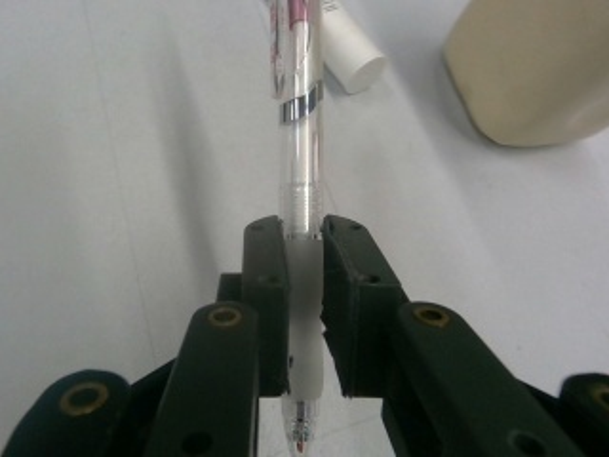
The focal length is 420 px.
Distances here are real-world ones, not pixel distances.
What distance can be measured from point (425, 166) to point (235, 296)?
0.164 metres

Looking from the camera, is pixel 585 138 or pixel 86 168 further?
pixel 585 138

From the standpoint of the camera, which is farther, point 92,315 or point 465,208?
point 465,208

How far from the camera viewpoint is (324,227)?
0.096 metres

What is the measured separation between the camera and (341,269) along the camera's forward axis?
0.082 metres

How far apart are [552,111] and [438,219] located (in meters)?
0.070

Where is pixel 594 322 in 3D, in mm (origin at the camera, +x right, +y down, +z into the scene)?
(138, 45, 210)

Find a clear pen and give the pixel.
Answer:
(301, 162)

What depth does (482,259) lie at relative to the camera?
0.677 feet

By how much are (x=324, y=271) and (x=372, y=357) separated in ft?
0.074

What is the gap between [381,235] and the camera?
0.197m

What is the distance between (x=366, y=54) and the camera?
0.670 feet

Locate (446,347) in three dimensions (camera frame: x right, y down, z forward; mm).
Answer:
(21, 18, 64)

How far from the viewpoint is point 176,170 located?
18.1cm

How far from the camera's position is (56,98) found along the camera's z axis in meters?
0.178

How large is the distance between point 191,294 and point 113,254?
0.116ft

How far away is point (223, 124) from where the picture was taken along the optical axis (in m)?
0.197

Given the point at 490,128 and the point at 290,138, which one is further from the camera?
the point at 490,128
